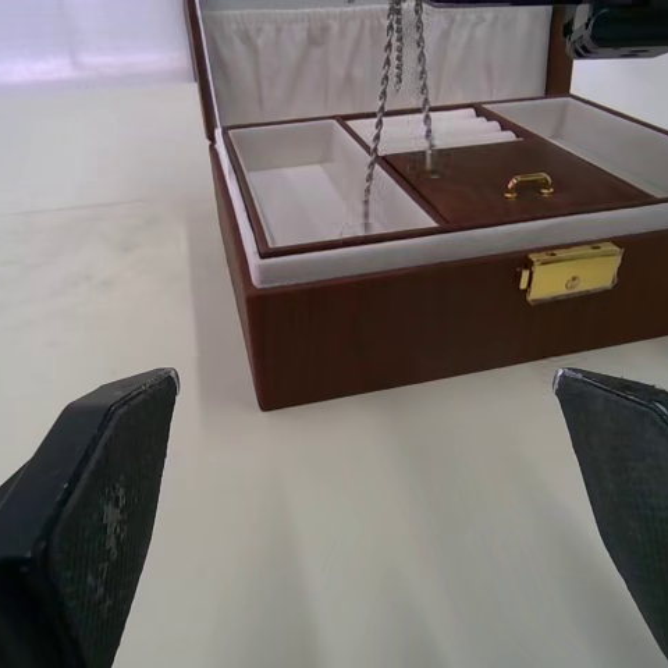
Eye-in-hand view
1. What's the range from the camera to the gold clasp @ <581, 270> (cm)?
roughly 18.9 cm
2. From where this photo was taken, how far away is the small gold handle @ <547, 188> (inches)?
roughly 8.1 in
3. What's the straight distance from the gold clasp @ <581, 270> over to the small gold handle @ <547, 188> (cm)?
roughly 3.8 cm
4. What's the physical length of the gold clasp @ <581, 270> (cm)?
roughly 3.6 cm
